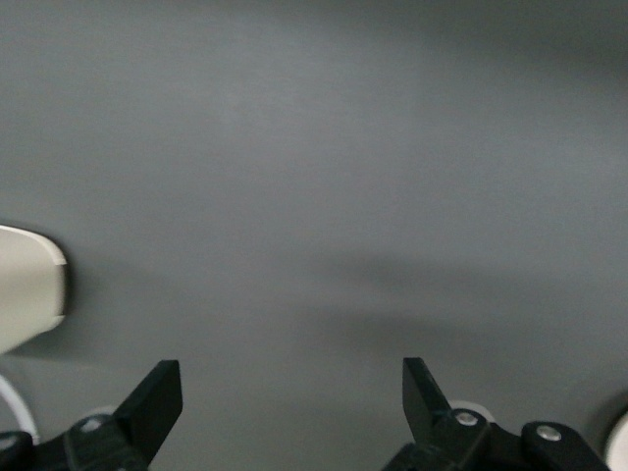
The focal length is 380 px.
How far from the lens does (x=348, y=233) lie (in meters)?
0.47

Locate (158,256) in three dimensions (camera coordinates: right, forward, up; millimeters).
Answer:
(-204, 487, -22)

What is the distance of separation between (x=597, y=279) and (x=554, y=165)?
153mm

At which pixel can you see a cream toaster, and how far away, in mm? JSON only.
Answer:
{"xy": [29, 299], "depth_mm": 429}

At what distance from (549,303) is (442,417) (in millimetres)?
442

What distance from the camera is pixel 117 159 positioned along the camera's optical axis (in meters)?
0.47

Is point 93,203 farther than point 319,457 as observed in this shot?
No

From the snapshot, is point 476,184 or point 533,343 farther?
point 533,343

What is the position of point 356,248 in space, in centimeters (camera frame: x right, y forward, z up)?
(4.9, 47.1, -1.1)

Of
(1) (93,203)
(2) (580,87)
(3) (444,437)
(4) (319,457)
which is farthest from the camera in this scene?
(4) (319,457)

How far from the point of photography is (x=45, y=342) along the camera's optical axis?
0.52m

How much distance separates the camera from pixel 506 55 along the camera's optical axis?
41.9 centimetres

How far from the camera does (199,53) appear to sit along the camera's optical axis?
43.6 centimetres

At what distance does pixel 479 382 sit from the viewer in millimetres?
498

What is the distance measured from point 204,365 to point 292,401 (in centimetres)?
13.0

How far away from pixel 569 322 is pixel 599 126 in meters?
0.24

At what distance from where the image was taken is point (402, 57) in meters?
0.43

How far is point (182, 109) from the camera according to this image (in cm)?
45.0
